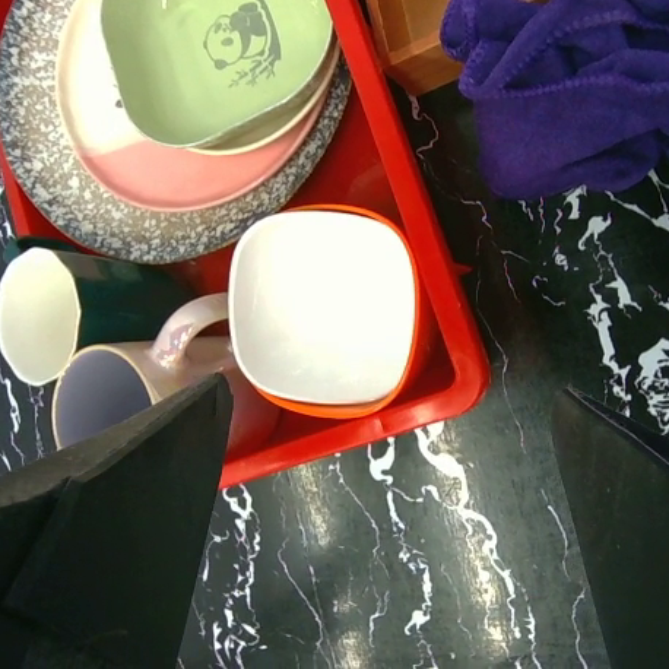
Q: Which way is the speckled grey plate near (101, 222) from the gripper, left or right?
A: left
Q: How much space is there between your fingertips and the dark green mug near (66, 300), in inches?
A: approx. 10.6 in
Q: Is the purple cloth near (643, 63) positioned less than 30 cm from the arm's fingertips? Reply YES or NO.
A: YES
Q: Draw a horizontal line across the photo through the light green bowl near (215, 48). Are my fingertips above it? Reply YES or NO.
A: NO
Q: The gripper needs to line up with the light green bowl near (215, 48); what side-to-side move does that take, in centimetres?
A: left by 11.2 cm
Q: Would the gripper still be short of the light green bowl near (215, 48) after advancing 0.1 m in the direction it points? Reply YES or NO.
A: YES
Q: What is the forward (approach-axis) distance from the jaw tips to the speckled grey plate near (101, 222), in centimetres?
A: approx. 23.2 cm
